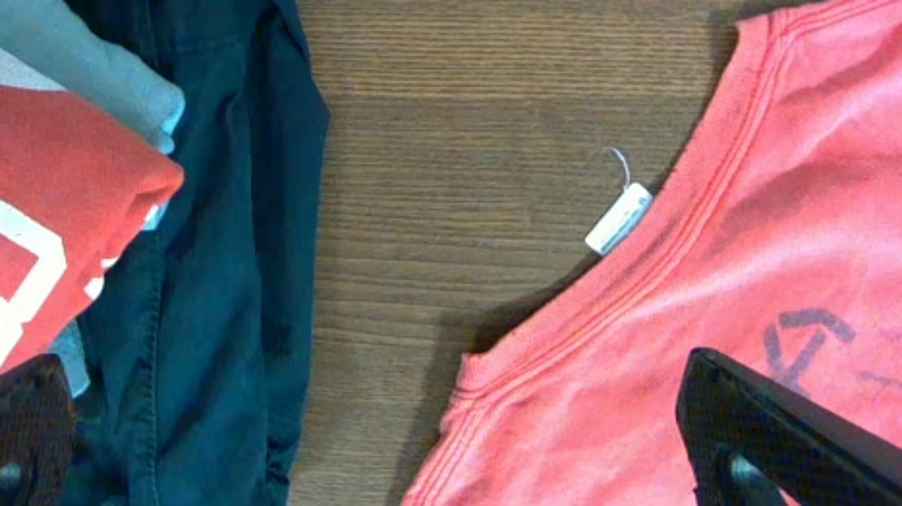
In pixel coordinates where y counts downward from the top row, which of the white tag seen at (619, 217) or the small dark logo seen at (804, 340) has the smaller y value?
the white tag
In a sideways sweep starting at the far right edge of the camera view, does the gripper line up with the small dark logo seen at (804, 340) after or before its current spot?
before
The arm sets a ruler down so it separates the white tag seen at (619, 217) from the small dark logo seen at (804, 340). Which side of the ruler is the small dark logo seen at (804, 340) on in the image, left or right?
right
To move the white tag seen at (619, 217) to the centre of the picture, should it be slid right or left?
left
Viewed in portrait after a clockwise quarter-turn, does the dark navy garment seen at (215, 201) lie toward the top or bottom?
top
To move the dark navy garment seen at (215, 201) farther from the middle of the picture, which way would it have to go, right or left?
left
